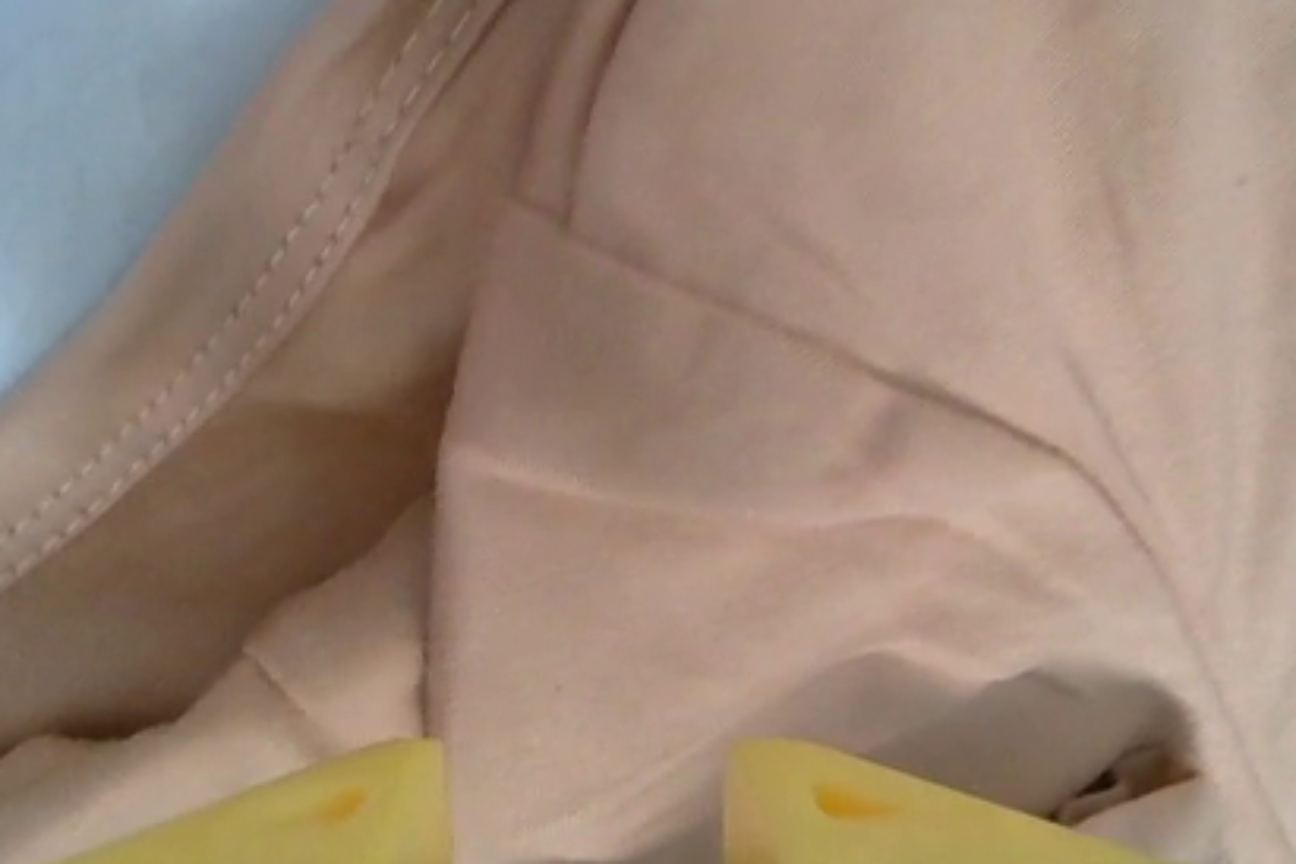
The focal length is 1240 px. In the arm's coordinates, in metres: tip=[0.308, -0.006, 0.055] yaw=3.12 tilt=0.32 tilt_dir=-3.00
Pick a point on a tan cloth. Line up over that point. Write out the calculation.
Tan cloth: at (1013, 45)
Where the gripper would land: (465, 538)
Error right in the picture ≈ 0.058 m
Error up in the picture ≈ 0.046 m
Picture right, in the arm's axes = (cos(yaw), sin(yaw)) = (cos(3.12), sin(3.12)) = (-1.000, 0.022)
Picture up, in the arm's axes = (-sin(yaw), cos(yaw)) = (-0.022, -1.000)
Move = error right × picture right + error up × picture up = 0.058 × (-1.000, 0.022) + 0.046 × (-0.022, -1.000) = (-0.059, -0.045) m
Target = tip + move = (0.308, -0.006) + (-0.059, -0.045) = (0.249, -0.051) m
Distance to move = √((-0.059)² + (-0.045)²) = 0.074 m
Already lined up (within 0.02 m)? 0.074 ≥ 0.02, so no
